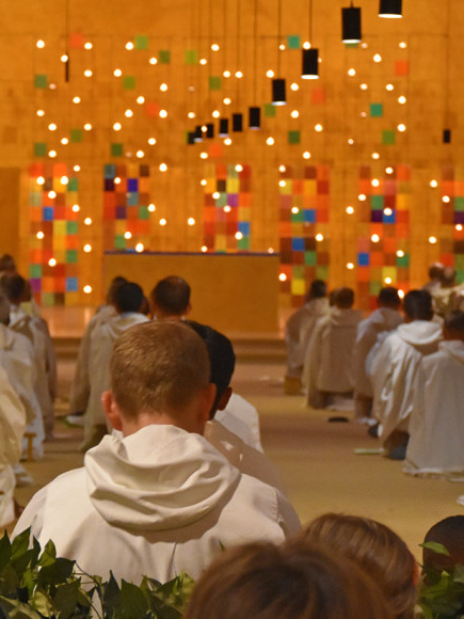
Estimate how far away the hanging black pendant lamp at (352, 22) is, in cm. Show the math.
Edges: (352, 4), (352, 44)
True size ~ 33.8 cm
Size in the image = 44 - 4 = 40 px
Focal length ~ 1520 px
Depth = focal length * true size / size in the image = 1520 * 33.8 / 40 = 1284.4 cm
